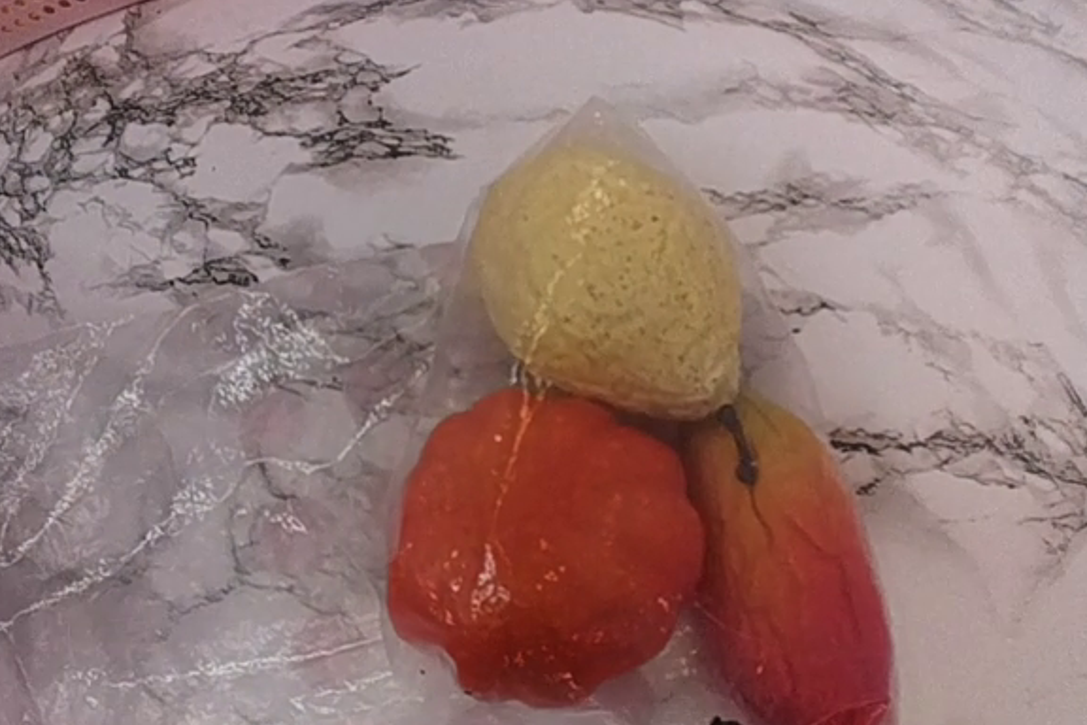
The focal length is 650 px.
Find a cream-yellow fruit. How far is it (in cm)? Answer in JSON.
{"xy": [602, 261], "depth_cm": 14.5}
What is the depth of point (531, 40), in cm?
24.8
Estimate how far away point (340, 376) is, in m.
0.220
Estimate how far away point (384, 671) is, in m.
0.195
